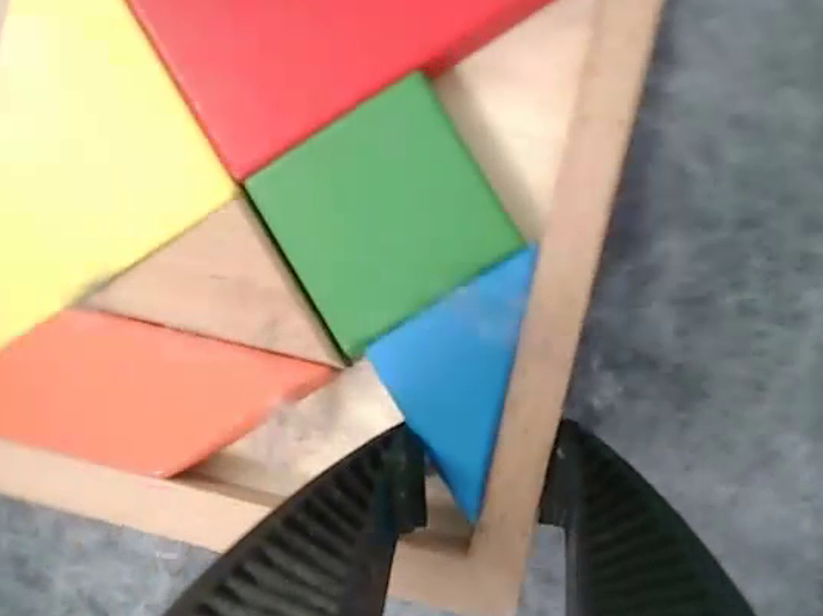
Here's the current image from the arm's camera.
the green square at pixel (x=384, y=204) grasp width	0.041 m
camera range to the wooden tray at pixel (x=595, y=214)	0.128 m
